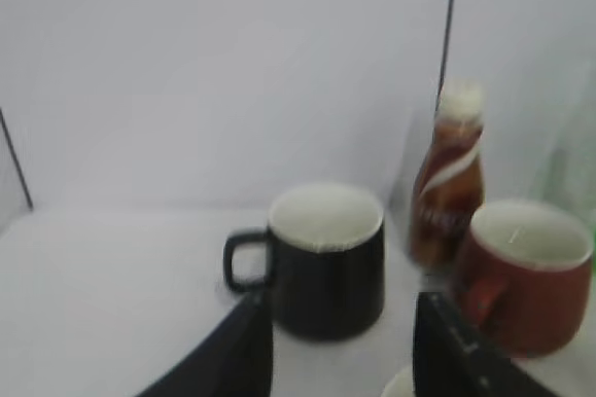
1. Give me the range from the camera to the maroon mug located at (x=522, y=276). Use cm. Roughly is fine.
32 centimeters
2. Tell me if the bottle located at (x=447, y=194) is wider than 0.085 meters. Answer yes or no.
no
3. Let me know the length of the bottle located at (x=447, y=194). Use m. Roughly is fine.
0.16 meters
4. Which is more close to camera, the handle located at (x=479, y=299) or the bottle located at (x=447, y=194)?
the handle
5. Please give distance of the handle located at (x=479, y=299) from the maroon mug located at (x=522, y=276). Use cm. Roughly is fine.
3 centimeters
